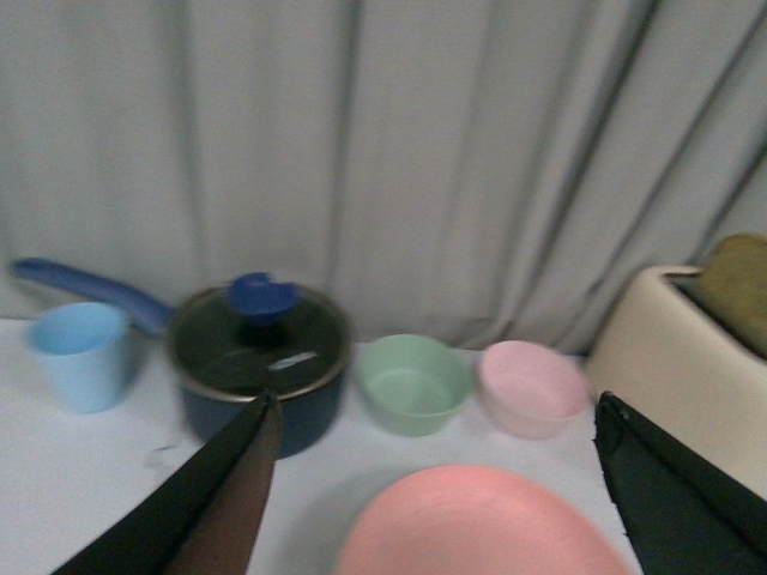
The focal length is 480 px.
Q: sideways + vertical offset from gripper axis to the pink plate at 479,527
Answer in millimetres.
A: The in-plane displacement from the gripper axis to the pink plate at 479,527 amounts to 73 millimetres right and 300 millimetres down.
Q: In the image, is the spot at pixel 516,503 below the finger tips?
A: Yes.
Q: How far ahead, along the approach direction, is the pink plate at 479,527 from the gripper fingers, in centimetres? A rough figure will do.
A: Along the gripper's pointing direction, the pink plate at 479,527 lies ahead of the fingertips by 17 centimetres.
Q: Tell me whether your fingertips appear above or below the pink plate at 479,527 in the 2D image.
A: In the 2D image, the fingertips are above the pink plate at 479,527.
